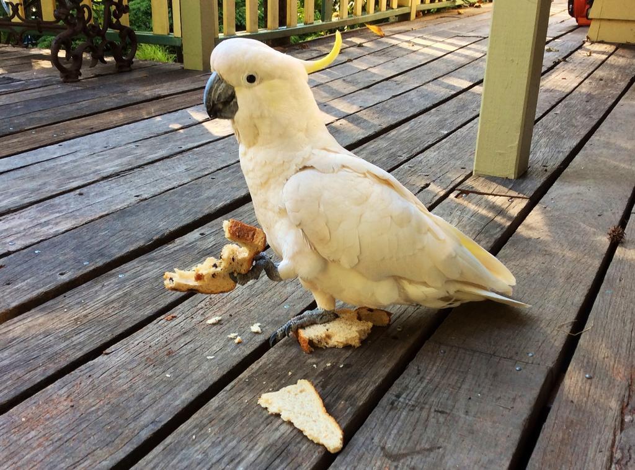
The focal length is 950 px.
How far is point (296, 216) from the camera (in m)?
0.99
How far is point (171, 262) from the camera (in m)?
1.22
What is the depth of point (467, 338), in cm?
106.1
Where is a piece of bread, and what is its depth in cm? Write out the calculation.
Position in the image: (224, 266)
Opposite edges: (170, 290), (263, 233)
Apparent span = √((263 − 170)² + (290 − 233)²) = 109 px
Physical span ≈ 12.0 cm
Depth = focal length × physical span ÷ apparent span = 950 × 12.0 ÷ 109 = 104.6 cm
